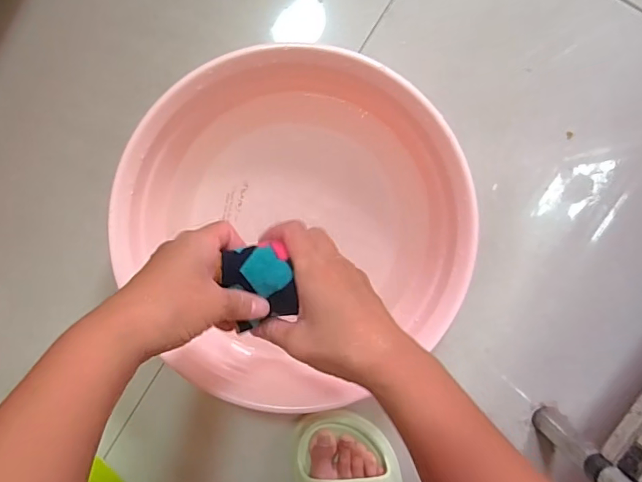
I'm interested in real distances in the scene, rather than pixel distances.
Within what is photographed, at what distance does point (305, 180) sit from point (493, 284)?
9.26 inches

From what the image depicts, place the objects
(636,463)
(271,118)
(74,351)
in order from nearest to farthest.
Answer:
(74,351)
(636,463)
(271,118)

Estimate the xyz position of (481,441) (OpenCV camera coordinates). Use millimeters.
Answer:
(92, 115, 286)

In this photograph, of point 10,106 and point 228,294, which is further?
point 10,106

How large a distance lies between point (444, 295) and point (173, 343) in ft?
0.842

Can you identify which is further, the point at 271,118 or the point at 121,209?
the point at 271,118

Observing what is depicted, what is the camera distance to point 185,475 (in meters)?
0.550

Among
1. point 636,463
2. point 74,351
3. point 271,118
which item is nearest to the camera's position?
point 74,351

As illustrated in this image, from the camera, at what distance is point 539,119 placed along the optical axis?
1.741 feet

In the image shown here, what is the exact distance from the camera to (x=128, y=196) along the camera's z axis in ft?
1.413

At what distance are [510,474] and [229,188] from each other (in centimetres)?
35.8

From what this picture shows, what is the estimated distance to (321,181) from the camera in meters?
0.508

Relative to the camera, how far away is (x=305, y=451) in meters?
0.516

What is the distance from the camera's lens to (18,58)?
1.650ft

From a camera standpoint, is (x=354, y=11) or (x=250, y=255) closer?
(x=250, y=255)

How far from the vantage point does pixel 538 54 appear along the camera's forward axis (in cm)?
51.8

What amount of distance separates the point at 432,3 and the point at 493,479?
1.473 ft

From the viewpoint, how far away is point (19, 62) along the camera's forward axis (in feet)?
1.652

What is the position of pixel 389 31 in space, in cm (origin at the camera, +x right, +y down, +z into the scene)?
(7.2, -22.2, 52.2)

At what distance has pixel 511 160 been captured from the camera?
0.531 metres

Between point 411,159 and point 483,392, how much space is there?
0.861 ft

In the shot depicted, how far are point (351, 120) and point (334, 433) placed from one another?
1.071ft

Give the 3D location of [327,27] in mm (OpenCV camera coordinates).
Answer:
(6, -229, 521)
